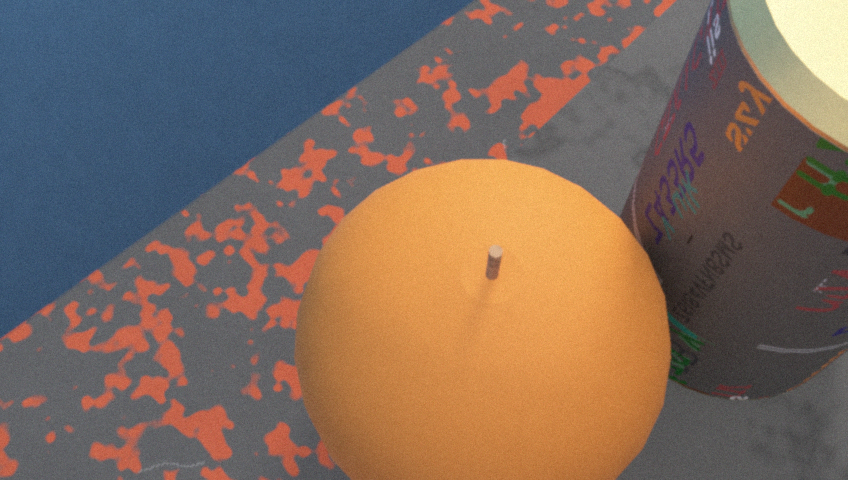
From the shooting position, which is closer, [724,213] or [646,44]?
[724,213]

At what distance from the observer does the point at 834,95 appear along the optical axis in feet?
0.445

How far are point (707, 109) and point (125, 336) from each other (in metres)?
0.166

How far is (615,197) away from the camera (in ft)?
0.874

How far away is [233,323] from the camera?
25.1cm

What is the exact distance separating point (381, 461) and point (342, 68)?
2.471ft

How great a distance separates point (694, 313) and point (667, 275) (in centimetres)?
1.1

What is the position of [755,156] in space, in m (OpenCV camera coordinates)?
(0.056, -0.014, 0.153)

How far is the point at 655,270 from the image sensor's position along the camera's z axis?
0.207m

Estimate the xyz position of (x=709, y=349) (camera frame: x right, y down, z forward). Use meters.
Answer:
(0.067, 0.026, 0.212)

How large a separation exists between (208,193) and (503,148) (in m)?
0.089

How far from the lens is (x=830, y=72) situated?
13.7 centimetres

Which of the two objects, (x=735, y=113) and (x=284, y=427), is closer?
(x=735, y=113)

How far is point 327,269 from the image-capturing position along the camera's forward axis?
18.8 cm

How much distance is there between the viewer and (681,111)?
176 mm

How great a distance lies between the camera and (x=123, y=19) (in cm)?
64.8

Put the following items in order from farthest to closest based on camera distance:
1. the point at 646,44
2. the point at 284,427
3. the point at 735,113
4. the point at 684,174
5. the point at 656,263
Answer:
the point at 646,44 > the point at 284,427 > the point at 656,263 > the point at 684,174 > the point at 735,113

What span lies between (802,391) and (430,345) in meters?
0.124

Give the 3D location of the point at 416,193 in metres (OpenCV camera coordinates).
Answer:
(-0.002, -0.010, 0.187)

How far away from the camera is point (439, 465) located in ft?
0.562

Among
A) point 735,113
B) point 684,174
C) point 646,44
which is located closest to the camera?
point 735,113

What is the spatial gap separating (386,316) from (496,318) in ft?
0.069
